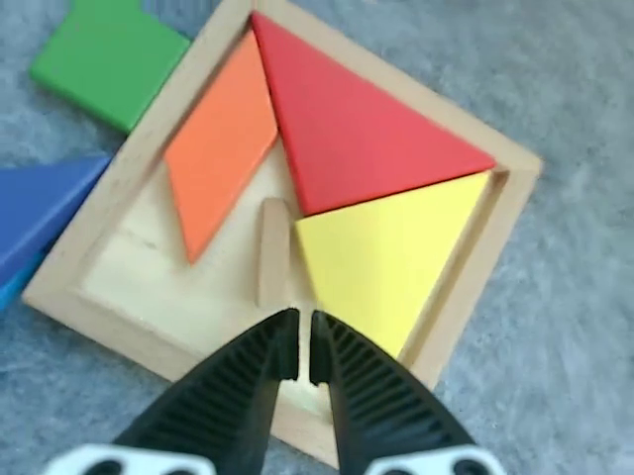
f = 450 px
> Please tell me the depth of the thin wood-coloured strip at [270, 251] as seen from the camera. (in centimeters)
14.5 cm
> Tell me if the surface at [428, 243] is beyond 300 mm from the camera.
No
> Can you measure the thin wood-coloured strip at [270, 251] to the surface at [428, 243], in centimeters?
5.2 cm
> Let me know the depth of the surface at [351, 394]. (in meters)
0.091 m
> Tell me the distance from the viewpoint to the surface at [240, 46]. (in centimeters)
14.3 cm
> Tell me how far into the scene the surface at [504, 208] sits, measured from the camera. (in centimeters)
15.3 cm
